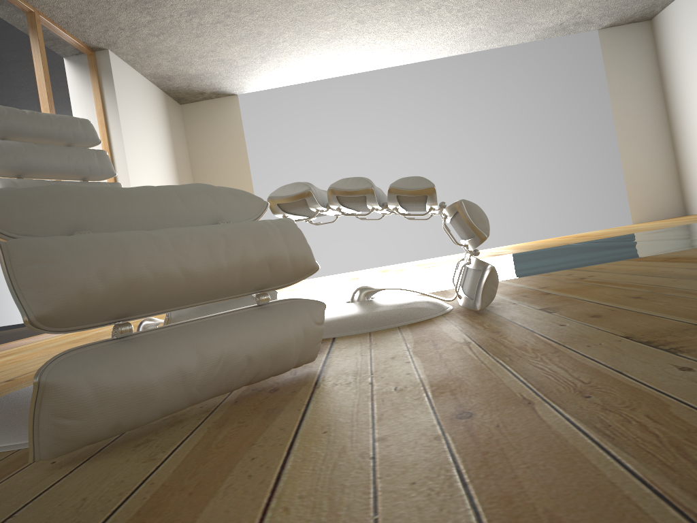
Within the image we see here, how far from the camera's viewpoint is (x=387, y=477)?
556mm

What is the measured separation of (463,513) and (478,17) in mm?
6552

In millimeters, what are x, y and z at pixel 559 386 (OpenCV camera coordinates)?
(266, 180, 761)

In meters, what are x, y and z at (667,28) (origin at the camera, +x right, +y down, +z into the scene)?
(3.76, -2.53, 7.12)

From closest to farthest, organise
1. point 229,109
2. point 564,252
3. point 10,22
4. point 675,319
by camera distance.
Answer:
point 675,319
point 564,252
point 10,22
point 229,109

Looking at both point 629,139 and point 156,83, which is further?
point 629,139

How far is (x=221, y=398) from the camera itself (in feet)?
3.44

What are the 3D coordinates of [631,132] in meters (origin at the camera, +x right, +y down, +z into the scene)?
(3.49, -1.37, 7.44)

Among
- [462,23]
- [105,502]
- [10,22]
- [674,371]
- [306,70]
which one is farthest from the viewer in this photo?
[306,70]

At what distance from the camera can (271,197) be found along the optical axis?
5.26 ft

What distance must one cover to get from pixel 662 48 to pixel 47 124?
23.8ft

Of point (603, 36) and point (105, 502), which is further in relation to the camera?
point (603, 36)

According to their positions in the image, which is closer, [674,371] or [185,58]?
[674,371]

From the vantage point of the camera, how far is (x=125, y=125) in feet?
18.5

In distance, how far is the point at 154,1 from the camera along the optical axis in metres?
4.77

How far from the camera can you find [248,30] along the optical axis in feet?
18.6

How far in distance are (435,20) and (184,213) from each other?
5.73 metres

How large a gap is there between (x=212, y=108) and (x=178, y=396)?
7.18 m

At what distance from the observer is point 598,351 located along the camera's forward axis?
0.91 metres

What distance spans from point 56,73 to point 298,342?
4577 millimetres

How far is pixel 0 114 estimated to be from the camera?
2.17 meters

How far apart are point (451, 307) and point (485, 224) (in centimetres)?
35

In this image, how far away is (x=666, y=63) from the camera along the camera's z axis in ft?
23.8
